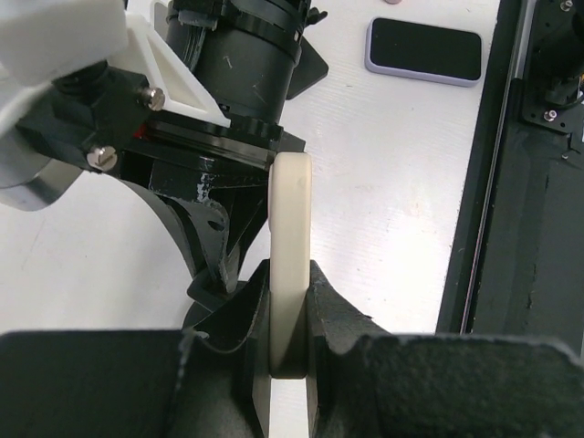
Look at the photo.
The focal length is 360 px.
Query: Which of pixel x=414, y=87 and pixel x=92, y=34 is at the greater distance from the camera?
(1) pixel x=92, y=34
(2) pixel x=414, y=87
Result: 2
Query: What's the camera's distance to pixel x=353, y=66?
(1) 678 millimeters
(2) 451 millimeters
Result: 2
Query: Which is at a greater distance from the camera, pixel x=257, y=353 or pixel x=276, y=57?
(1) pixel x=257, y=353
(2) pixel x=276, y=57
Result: 2
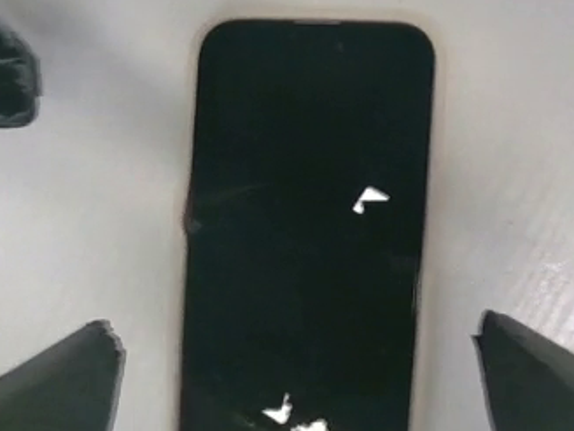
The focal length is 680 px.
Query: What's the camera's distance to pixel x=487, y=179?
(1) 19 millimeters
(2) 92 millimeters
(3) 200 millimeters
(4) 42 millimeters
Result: 3
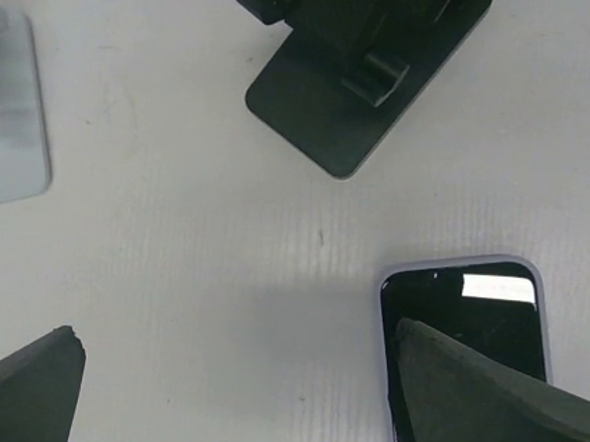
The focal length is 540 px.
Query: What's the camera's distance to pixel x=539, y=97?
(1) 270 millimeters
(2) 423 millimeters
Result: 1
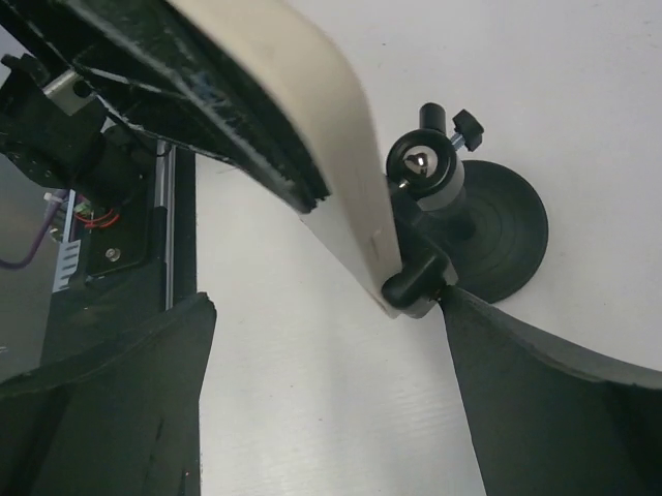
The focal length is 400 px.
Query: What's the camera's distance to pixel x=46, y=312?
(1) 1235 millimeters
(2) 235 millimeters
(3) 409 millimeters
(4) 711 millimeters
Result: 3
